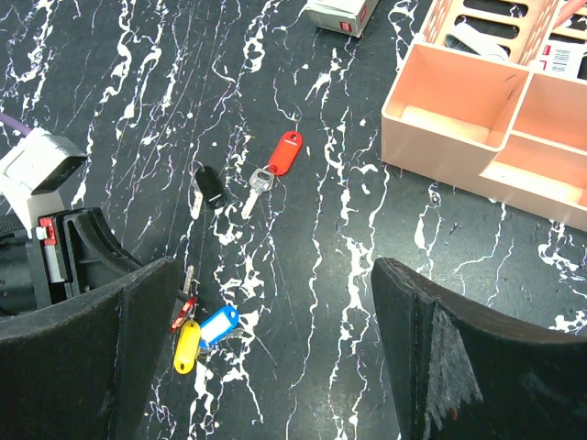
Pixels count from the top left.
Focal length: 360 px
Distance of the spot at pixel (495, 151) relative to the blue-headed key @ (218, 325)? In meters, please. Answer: Approx. 0.268 meters.
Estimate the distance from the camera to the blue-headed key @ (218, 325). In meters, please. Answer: Approx. 0.336 meters.
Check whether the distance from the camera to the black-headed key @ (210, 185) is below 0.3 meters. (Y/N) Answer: N.
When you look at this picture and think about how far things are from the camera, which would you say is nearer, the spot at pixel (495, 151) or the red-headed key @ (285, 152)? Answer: The spot at pixel (495, 151).
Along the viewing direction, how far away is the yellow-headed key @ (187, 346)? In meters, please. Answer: Approx. 0.335 meters.
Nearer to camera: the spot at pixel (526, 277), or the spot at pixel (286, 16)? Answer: The spot at pixel (526, 277).
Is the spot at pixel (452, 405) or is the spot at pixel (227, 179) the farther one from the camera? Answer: The spot at pixel (227, 179).
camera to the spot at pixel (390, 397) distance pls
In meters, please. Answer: Approx. 0.295 meters.
